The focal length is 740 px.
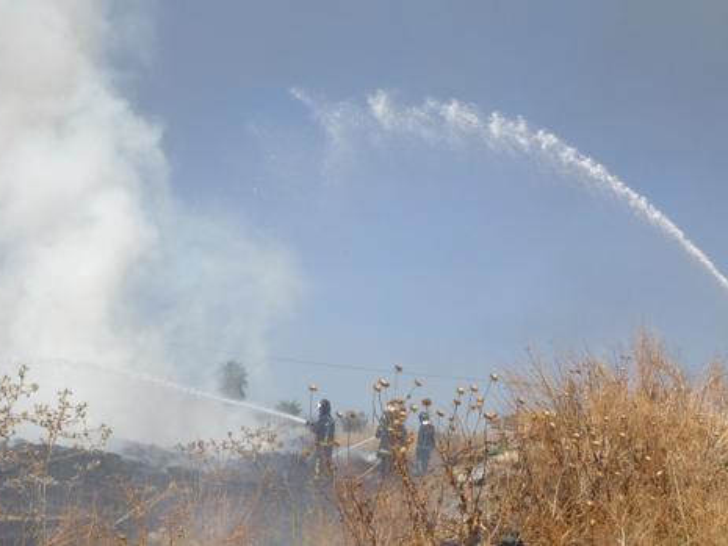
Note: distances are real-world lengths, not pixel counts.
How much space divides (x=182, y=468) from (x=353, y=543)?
1052 centimetres

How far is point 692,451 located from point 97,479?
12748mm

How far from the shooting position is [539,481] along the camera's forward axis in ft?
18.8

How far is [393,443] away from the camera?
4833 mm

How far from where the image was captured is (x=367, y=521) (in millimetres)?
4684

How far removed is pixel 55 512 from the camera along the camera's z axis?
13023 mm

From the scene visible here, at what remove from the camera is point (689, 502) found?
5.57 metres

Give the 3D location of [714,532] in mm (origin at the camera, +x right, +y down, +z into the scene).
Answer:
(2373, 1761, 4876)

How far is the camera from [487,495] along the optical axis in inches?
209

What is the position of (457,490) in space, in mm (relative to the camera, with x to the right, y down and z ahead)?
(620, 1434, 4853)

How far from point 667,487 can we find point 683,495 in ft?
0.48

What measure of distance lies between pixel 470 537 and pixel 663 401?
390cm

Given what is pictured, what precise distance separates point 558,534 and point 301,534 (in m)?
3.25

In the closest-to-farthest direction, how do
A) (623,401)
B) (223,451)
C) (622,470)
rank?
(622,470), (623,401), (223,451)

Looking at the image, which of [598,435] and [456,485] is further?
[598,435]

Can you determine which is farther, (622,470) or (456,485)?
(622,470)

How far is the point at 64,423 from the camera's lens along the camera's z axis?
624 cm

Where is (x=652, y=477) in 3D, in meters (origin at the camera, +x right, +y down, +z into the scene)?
(2.39, 1.71, 6.02)

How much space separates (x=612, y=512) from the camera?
17.0 feet

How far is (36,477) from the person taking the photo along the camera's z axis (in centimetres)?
596

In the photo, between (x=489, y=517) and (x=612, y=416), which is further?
(x=612, y=416)

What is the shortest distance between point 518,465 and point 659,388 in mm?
2950

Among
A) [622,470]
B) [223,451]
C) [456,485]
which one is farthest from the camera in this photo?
[223,451]
